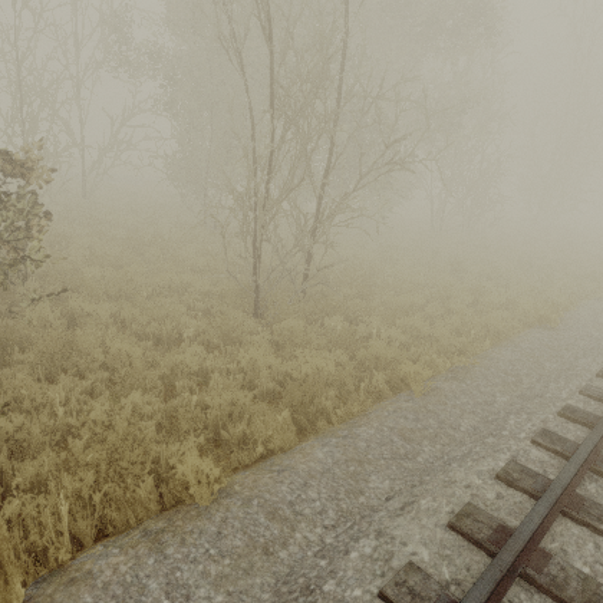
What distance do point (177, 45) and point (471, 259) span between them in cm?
1435

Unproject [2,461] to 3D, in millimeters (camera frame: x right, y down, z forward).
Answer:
(-2909, 1549, 4275)

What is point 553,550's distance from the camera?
3.87 m

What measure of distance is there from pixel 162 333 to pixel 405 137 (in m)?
6.15

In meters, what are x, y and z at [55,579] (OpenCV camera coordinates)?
(-1.73, 1.94, 3.15)

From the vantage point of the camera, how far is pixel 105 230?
47.3ft

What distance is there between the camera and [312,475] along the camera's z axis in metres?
4.48

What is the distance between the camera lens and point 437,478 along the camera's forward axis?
180 inches

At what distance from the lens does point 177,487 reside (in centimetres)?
412

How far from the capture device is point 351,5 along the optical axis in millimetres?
18026

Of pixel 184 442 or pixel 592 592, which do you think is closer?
pixel 592 592

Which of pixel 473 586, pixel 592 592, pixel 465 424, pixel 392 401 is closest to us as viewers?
pixel 473 586

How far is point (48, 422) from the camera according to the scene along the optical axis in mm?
4688

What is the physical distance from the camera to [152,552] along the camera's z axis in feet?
11.2

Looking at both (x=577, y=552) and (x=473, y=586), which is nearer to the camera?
(x=473, y=586)

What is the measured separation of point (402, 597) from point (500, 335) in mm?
7738

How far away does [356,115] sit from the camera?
55.8ft

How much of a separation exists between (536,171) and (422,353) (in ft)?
105

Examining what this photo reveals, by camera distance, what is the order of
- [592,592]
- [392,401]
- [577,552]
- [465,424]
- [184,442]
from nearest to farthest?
1. [592,592]
2. [577,552]
3. [184,442]
4. [465,424]
5. [392,401]

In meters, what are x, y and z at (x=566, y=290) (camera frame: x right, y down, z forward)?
(8.11, -0.36, 14.96)

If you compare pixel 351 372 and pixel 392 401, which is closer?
pixel 392 401

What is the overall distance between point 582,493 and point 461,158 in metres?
19.2

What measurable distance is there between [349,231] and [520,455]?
55.7 feet
